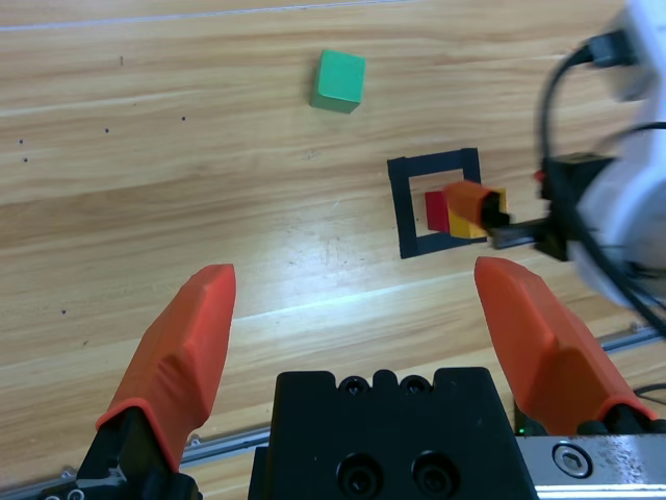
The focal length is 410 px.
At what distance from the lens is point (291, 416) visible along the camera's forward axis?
0.241ft

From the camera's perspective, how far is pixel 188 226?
384 mm

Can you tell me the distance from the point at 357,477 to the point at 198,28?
408 millimetres

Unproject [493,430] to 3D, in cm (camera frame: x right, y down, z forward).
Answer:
(2.8, 3.1, 7.0)

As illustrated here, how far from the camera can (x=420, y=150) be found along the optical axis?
0.423 meters

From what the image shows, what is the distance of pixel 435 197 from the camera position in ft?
1.360

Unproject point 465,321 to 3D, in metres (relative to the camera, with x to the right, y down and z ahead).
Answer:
(0.148, 0.075, 0.452)

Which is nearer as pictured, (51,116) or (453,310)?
(51,116)

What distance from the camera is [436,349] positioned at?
44.7cm

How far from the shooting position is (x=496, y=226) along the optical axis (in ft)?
1.019

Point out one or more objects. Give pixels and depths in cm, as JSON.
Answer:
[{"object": "green cube", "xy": [340, 82], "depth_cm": 36.0}, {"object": "tape rectangle", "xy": [408, 214], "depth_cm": 42.7}]

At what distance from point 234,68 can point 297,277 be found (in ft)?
0.678

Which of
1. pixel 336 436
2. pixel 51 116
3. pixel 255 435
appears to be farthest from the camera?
pixel 255 435

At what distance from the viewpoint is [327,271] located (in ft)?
1.361

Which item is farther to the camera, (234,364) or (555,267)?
(555,267)

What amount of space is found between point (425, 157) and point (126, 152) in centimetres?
28.8

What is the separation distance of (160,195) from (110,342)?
0.145m

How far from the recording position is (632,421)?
8.1cm
